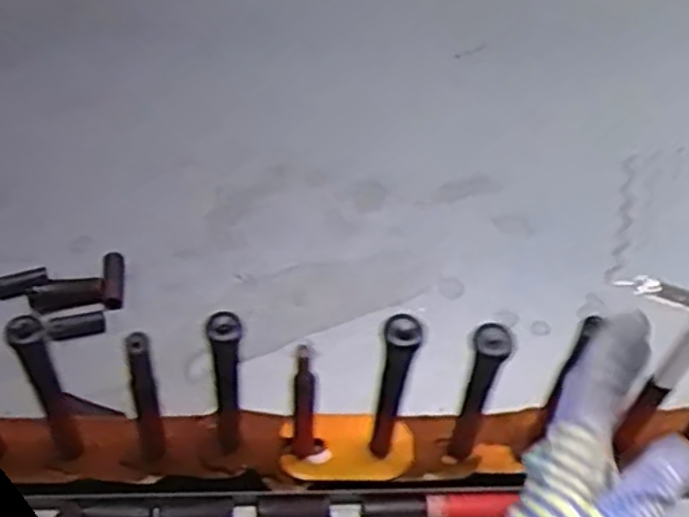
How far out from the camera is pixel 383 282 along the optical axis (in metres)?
0.674

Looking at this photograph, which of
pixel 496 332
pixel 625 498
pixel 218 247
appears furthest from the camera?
pixel 218 247

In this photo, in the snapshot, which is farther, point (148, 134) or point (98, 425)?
point (148, 134)

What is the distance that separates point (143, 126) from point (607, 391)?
2.286 ft

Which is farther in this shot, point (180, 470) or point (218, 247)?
point (218, 247)

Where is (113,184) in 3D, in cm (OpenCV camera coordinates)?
(-27.8, -8.9, 100.3)

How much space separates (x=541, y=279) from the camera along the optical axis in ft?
2.175

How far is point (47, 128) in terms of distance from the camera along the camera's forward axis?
964 millimetres

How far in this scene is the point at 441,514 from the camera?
54.8cm

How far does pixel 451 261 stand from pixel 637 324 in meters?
0.268

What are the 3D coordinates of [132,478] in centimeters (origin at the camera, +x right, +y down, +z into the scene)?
(-13.9, 14.5, 54.9)

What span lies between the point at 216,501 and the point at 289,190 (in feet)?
0.952

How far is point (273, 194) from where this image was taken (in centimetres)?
73.1

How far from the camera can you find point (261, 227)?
27.89 inches

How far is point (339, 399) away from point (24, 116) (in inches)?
21.53

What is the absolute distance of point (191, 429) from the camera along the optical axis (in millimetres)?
564

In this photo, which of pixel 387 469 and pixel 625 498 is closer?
pixel 625 498

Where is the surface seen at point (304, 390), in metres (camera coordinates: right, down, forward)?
(-0.024, 0.079, 0.502)

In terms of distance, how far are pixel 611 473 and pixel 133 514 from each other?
1.018ft

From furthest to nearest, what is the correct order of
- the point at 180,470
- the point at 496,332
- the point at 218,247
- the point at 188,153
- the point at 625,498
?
the point at 188,153, the point at 218,247, the point at 180,470, the point at 496,332, the point at 625,498

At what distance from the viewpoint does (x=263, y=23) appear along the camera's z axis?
3.173ft

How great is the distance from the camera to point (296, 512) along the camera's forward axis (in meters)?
0.547

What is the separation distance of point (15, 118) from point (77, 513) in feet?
1.823
